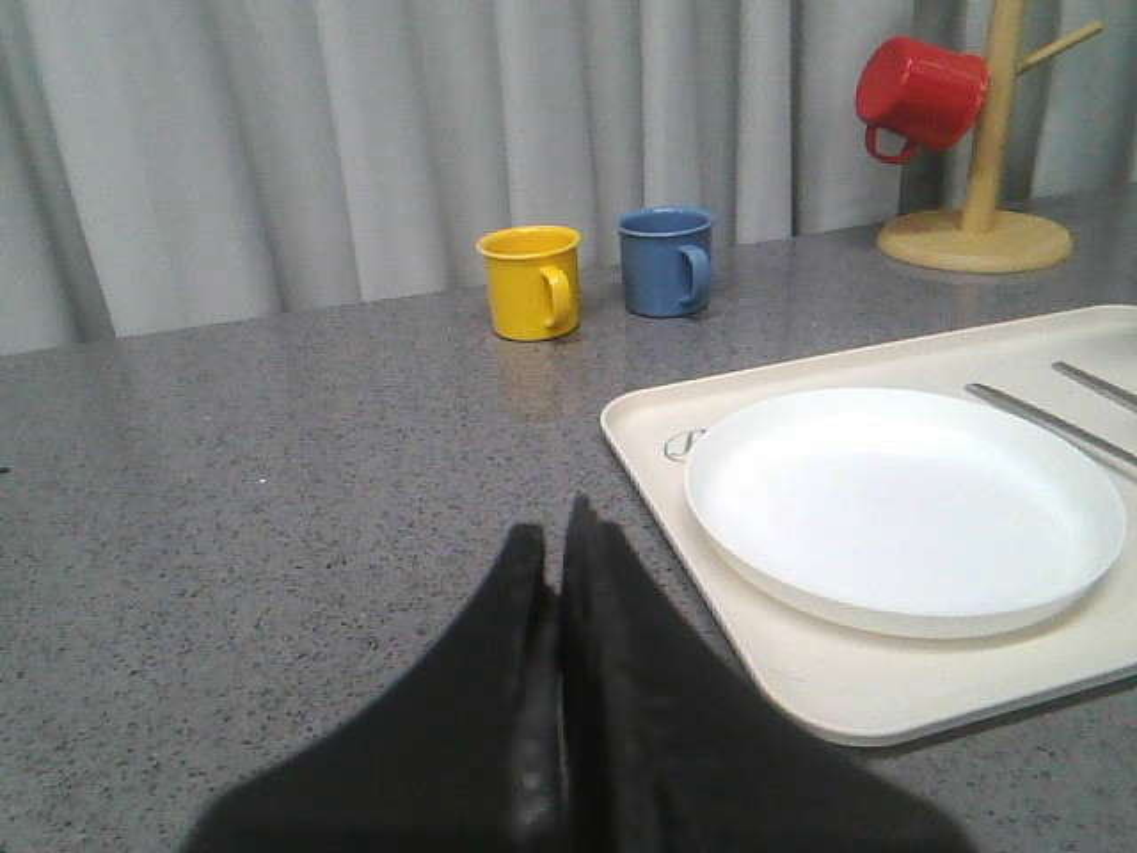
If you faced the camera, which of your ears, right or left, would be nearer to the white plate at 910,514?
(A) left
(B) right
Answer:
A
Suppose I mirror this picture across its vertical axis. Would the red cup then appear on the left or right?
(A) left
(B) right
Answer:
A
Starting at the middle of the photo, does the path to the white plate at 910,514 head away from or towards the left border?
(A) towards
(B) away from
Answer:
B
